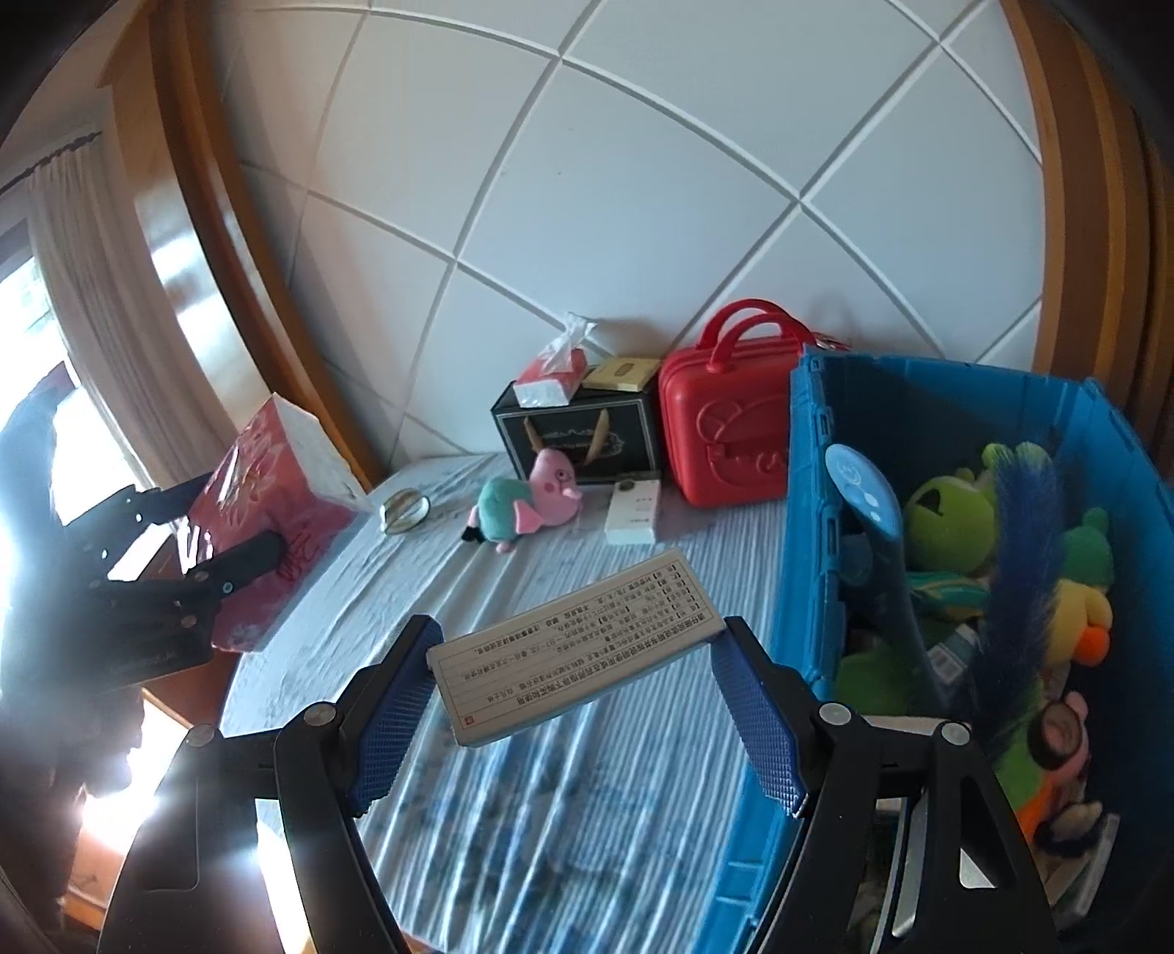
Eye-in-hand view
In the photo, the blue crate at <923, 419> appears, relative to the black gift box at <633, 452>, more to the right.
Measured against the blue crate at <923, 419>, the small white box at <633, 508> falls to the left in the image.
Which way the blue crate at <923, 419> moves to reach the red toy suitcase at <723, 389>, left or right in the image: left.
the depth move for the blue crate at <923, 419> to reach the small white box at <633, 508>, relative to the camera, is farther
the black gift box at <633, 452> is the destination; in depth from the camera, the blue crate at <923, 419> goes farther
